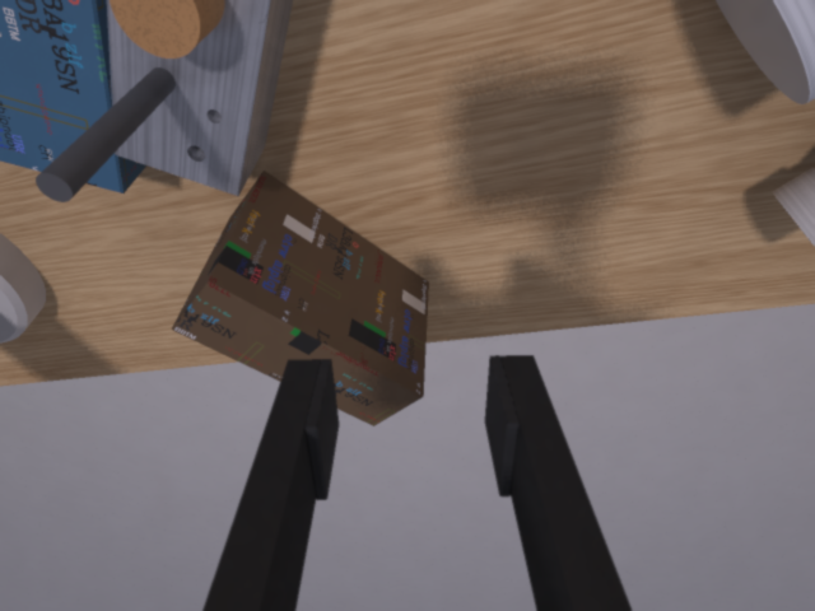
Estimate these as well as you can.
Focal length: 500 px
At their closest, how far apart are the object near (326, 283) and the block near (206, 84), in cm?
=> about 1.0 centimeters
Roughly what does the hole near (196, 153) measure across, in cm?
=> about 0.6 centimeters
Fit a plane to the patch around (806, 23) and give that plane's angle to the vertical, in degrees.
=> about 82°
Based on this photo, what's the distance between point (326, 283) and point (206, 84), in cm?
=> about 7.9 centimeters
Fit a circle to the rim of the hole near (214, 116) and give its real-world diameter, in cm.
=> about 0.4 centimeters
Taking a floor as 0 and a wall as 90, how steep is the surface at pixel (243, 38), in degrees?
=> about 0°
